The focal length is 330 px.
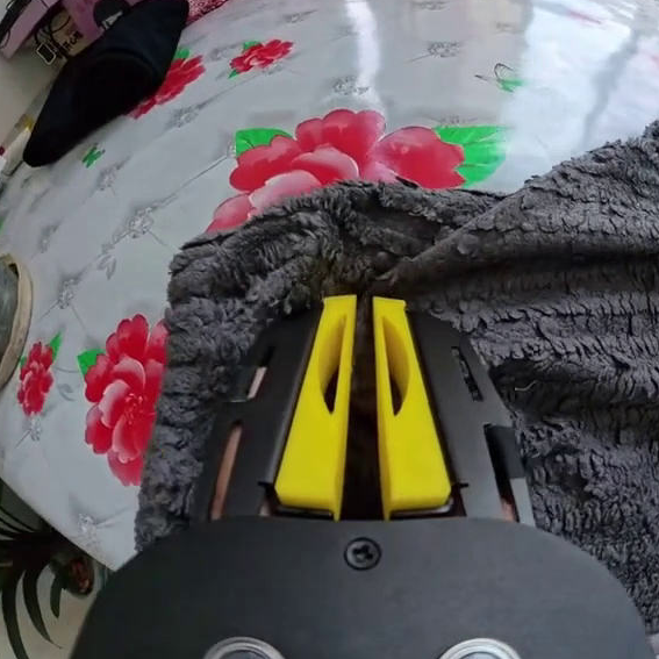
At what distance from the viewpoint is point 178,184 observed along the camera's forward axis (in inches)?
9.87

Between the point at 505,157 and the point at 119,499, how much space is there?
1.178 feet

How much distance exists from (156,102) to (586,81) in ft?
1.577

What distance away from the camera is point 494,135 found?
196 millimetres

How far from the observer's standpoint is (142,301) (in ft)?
0.740

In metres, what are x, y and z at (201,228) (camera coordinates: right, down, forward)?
(-0.097, -0.073, 0.229)

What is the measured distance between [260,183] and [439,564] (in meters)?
0.245

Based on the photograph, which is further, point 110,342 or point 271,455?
point 110,342

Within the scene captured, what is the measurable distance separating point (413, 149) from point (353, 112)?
68 millimetres

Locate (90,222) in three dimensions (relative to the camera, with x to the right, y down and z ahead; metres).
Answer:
(-0.248, -0.100, 0.275)

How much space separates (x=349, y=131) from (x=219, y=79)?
20.2cm

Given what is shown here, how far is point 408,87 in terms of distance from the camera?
8.96 inches

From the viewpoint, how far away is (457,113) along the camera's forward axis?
0.685 feet

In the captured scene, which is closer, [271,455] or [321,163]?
[271,455]

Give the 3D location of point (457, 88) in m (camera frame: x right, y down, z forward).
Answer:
(0.105, -0.206, 0.217)

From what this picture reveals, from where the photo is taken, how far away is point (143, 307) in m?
0.224

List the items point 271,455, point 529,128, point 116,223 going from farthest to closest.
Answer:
point 116,223
point 529,128
point 271,455

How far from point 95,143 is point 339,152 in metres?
0.350

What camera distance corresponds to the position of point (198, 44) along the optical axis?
0.345 m

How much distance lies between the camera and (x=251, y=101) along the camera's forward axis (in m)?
0.263

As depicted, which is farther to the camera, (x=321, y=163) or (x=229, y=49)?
(x=229, y=49)

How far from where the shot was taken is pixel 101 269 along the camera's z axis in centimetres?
25.0

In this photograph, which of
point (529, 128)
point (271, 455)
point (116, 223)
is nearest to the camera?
point (271, 455)
